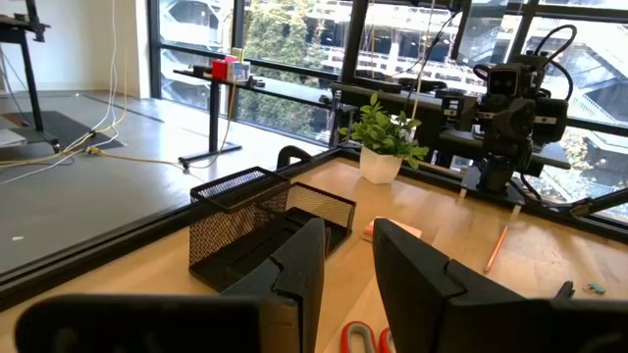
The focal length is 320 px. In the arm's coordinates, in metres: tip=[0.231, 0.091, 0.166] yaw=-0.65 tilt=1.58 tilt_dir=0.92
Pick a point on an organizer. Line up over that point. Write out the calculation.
Organizer: pixel (256, 209)
Spot straight below the gripper: below the picture
Gap right in the picture ≈ -0.062 m
Gap up in the picture ≈ 0.245 m
Picture right, in the arm's axes = (cos(yaw), sin(yaw)) = (cos(-0.65), sin(-0.65)) = (0.796, -0.605)
Picture up, in the arm's axes = (-sin(yaw), cos(yaw)) = (0.605, 0.796)
Move = gap right × picture right + gap up × picture up = -0.062 × (0.796, -0.605) + 0.245 × (0.605, 0.796) = (0.099, 0.233) m
Goal = tip + move = (0.231, 0.091) + (0.099, 0.233) = (0.330, 0.324) m
Distance to move = √(0.099² + 0.233²) = 0.253 m
Lined up already (within 0.02 m)? 0.253 ≥ 0.02, so no
